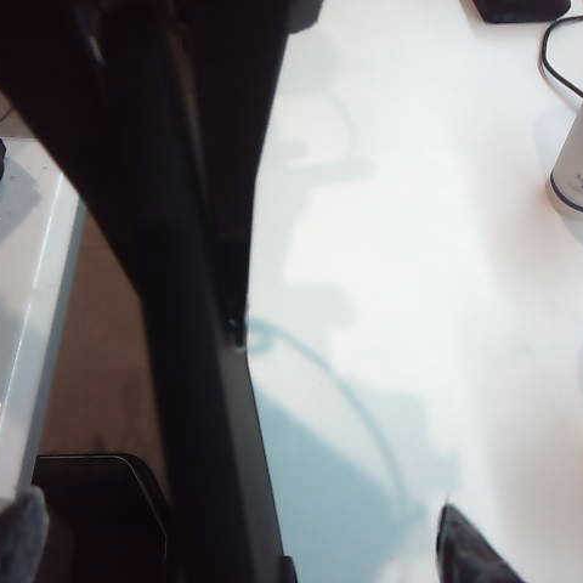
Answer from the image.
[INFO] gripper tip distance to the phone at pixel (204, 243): 4.5 centimeters.
